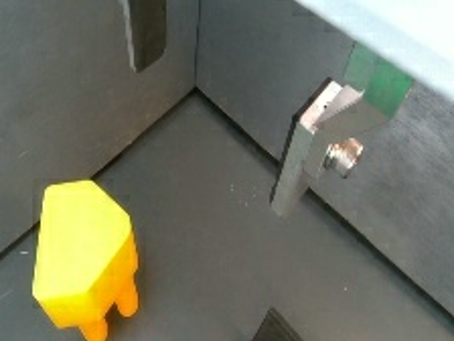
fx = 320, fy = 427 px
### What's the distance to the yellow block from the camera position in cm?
Around 20.0 cm

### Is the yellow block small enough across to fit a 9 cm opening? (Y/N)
Y

